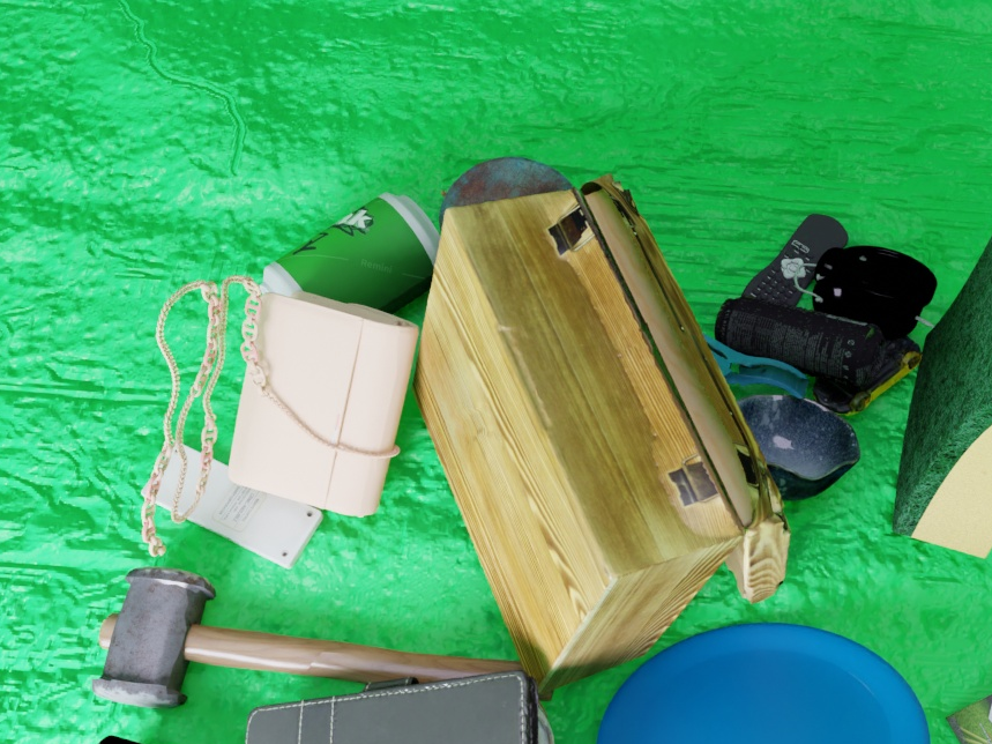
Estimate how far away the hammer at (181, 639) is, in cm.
77.6
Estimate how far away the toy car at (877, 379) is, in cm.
90.0
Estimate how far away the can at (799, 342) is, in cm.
88.0
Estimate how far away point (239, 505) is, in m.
0.830
